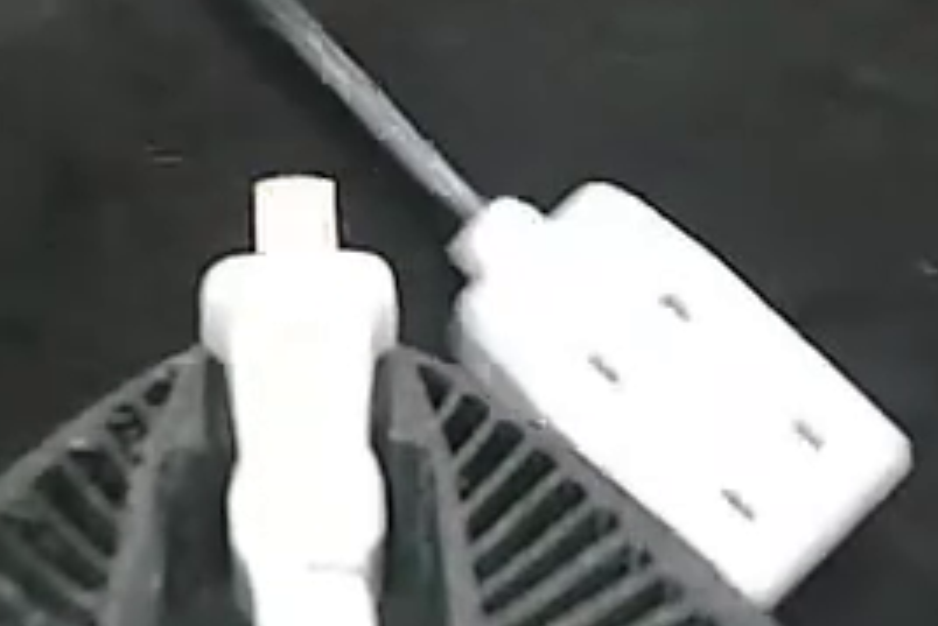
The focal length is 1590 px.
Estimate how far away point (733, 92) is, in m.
0.222
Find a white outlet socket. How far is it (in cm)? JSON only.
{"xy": [687, 372], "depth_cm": 18.3}
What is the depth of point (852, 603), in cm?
19.5
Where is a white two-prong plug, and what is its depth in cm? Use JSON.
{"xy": [299, 445], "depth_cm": 12.3}
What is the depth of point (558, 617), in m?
0.098
